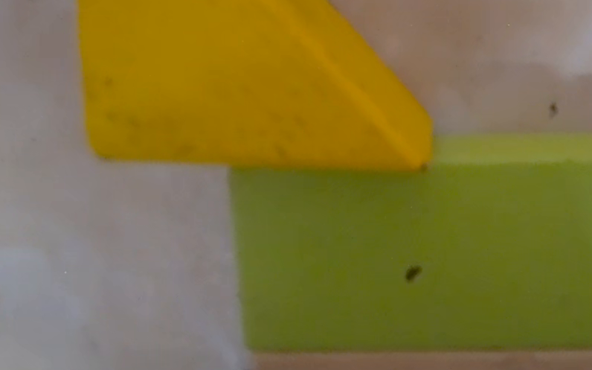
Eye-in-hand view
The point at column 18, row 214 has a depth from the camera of 0.112 m.
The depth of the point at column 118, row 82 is 0.065 m.
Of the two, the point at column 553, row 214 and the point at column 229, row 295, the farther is the point at column 229, row 295.
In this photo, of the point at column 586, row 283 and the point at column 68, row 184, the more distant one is the point at column 68, row 184.
